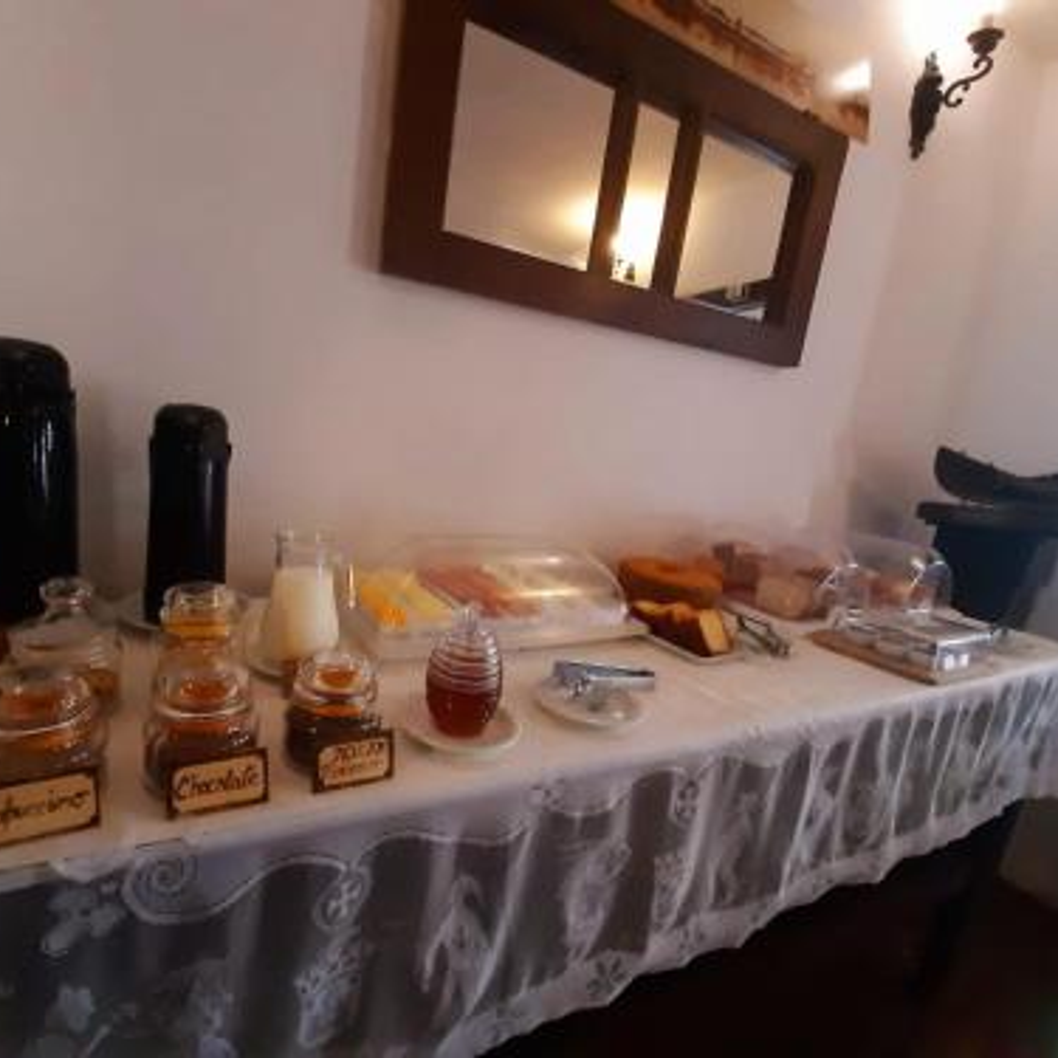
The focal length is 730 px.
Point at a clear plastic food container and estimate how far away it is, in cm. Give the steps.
Position in the image: (492, 591)
Endpoints: (356, 596), (622, 596)
Size in the image = 622 - 356 = 266 px
True size ~ 40.7 cm
Depth = focal length * true size / size in the image = 730 * 40.7 / 266 = 111.7 cm
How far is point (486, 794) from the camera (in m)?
0.754
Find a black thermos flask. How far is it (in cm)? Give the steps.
Position in the image: (18, 478)
Endpoints: (9, 622), (23, 342)
Size in the image = sqrt((23 - 9)**2 + (622 - 342)**2) = 280 px
True size ~ 31.8 cm
Depth = focal length * true size / size in the image = 730 * 31.8 / 280 = 82.9 cm
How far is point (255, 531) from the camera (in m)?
1.145
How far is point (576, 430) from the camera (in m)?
1.369
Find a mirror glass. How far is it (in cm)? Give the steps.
Position in the image: (526, 150)
Endpoints: (503, 38), (543, 258)
Size in the image = sqrt((543 - 503)**2 + (258 - 38)**2) = 224 px
True size ~ 37.6 cm
Depth = focal length * true size / size in the image = 730 * 37.6 / 224 = 122.5 cm
